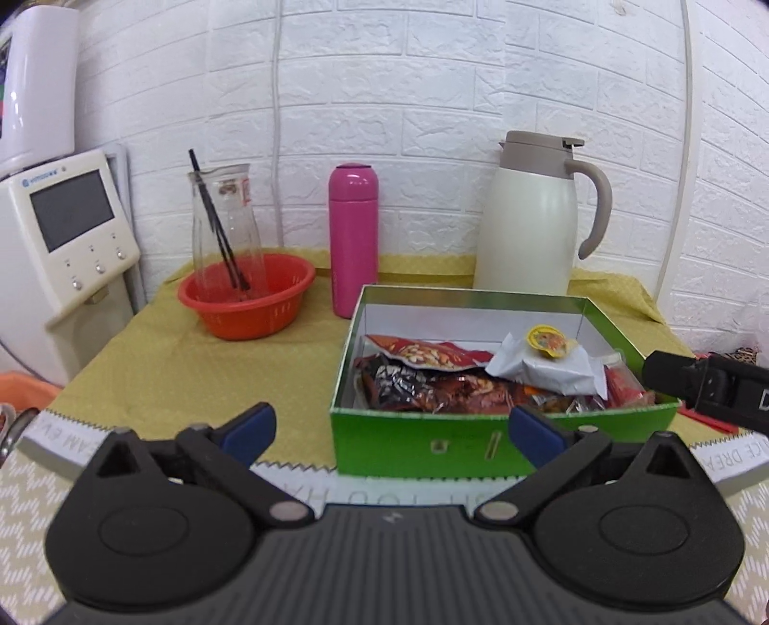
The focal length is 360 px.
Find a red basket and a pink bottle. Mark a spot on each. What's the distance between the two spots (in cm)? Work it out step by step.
Red basket: at (260, 318), depth ≈ 38.7 cm
Pink bottle: at (353, 183), depth ≈ 39.3 cm
Gap across the image ≈ 18.8 cm
Depth gap = 39.3 - 38.7 = 0.6 cm
Distance = √(gap across the image² + depth gap²) = √(18.8² + 0.6²) = 18.8 cm
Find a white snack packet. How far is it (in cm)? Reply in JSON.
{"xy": [575, 374], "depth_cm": 25.3}
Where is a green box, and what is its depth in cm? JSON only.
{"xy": [378, 443], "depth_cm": 22.7}
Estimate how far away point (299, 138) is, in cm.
44.2
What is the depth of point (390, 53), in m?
0.384
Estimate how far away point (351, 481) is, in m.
0.244
